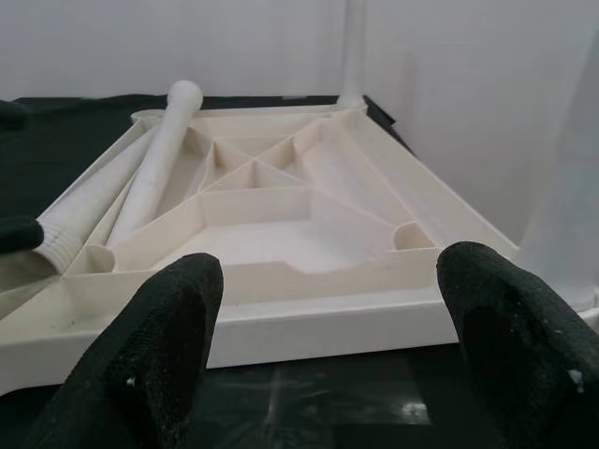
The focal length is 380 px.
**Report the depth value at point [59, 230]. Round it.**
24 cm

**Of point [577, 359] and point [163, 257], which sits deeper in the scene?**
Point [163, 257]

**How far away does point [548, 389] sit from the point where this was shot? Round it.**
6 cm

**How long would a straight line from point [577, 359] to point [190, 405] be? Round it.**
7 cm

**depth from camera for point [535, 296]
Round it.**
7 cm

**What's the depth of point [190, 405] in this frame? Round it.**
8 cm

